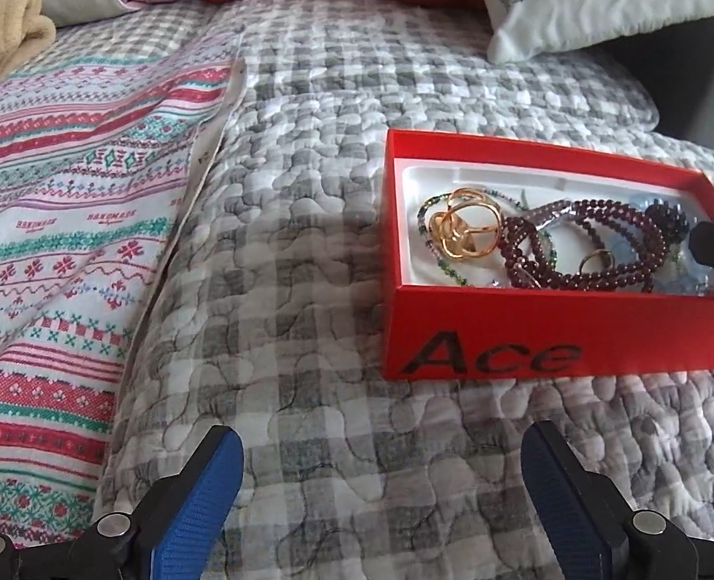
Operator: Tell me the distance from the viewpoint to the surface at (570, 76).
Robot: 41.1 centimeters
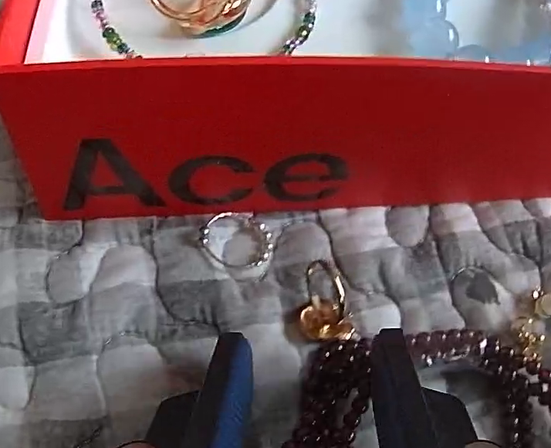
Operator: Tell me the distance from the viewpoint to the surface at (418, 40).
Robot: 13.7 centimeters
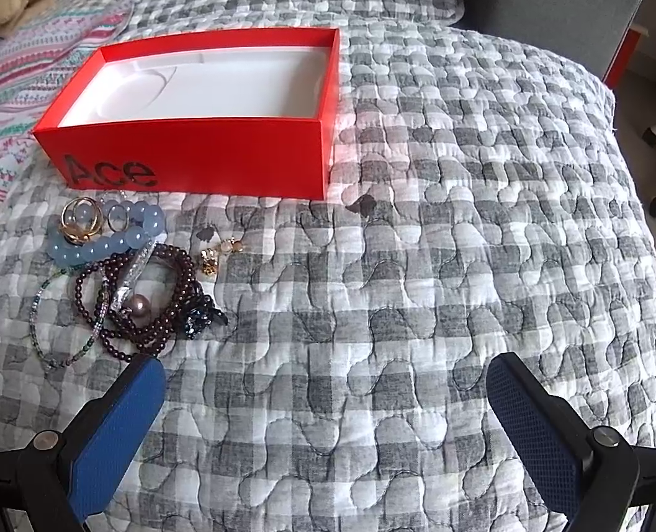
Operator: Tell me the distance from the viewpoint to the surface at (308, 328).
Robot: 17.4 centimeters
